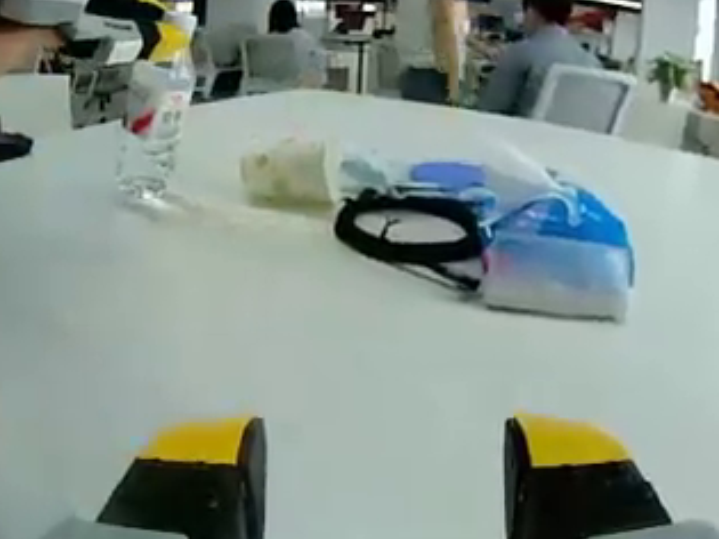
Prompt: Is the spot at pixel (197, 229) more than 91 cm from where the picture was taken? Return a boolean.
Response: False

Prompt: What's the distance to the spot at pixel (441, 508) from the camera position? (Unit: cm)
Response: Roughly 17.3 cm.

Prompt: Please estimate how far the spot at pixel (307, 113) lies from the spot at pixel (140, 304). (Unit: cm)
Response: Roughly 78.7 cm.

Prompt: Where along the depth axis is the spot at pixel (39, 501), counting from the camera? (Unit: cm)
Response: Roughly 14.7 cm.

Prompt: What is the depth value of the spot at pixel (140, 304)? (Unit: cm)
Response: Roughly 28.8 cm.

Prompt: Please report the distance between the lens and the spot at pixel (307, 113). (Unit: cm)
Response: Roughly 98.8 cm.

